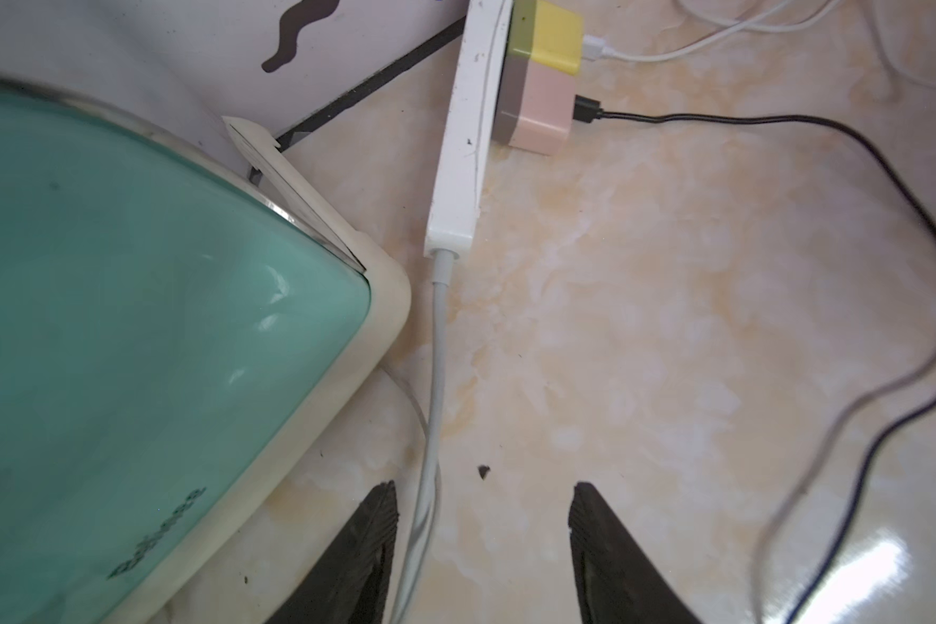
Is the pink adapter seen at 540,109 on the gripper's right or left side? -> Right, judging by the image.
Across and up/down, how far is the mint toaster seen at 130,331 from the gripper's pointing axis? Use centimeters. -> The gripper should go 8.8cm left and 4.2cm up.
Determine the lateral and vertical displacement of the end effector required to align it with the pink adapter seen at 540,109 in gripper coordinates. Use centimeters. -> The gripper should go 3.7cm right and 9.0cm up.
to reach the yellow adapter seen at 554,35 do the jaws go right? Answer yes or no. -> Yes.
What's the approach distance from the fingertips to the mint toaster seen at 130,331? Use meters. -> Still 0.016m.
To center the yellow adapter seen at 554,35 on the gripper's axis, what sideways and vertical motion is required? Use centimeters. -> Go 4.6cm right and 12.7cm up.
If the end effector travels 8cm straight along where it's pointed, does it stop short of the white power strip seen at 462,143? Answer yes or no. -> Yes.
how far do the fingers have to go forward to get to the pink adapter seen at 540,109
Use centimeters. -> 16.8cm more.
